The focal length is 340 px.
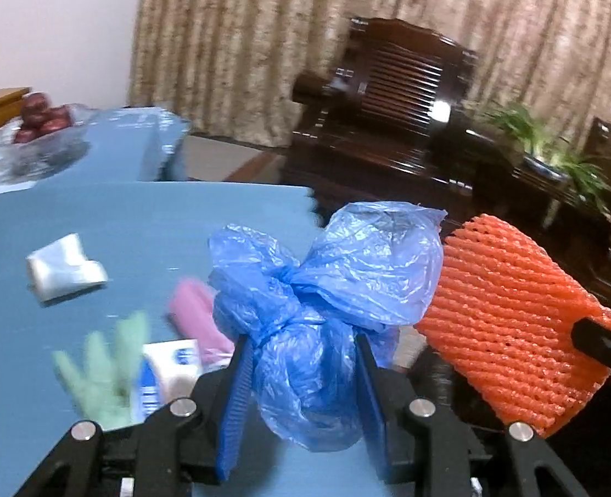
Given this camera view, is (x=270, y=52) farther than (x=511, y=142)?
Yes

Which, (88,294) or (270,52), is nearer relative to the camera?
(88,294)

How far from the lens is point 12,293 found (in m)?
0.28

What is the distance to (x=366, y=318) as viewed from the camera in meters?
0.12

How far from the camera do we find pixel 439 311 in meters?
0.20

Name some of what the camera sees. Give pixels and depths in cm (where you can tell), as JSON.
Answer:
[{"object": "glass fruit bowl", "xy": [37, 137]}, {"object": "crumpled blue plastic bag", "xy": [328, 299], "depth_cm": 11.9}, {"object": "pink bag", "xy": [196, 315], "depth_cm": 27.3}, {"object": "white-blue packet", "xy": [169, 370], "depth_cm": 22.8}, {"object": "green glove", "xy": [102, 370], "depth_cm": 22.3}, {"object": "white wrapper", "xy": [63, 274], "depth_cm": 28.0}]

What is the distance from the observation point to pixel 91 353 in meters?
0.24

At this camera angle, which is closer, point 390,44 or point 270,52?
point 390,44

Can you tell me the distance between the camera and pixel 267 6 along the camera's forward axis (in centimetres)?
172.1

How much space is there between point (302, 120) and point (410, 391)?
1379 millimetres

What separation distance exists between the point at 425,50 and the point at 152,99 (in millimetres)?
1884

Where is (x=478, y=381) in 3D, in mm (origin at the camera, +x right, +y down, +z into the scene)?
(99, 75, 164)

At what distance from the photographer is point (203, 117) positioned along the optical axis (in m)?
2.18

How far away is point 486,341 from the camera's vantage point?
0.562ft

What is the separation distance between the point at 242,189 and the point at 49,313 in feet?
1.09

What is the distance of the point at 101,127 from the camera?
733 millimetres

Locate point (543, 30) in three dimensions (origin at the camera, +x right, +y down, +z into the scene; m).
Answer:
(1.389, -1.297, 1.289)

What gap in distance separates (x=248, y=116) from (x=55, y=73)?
4.345 ft
